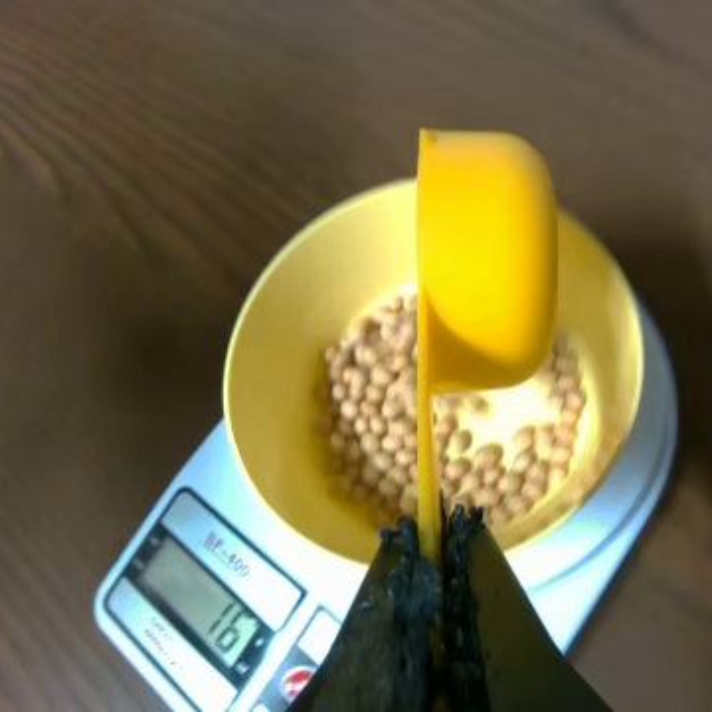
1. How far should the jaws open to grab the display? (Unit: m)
0.019 meters
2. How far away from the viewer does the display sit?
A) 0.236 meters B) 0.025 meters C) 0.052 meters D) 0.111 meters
A)
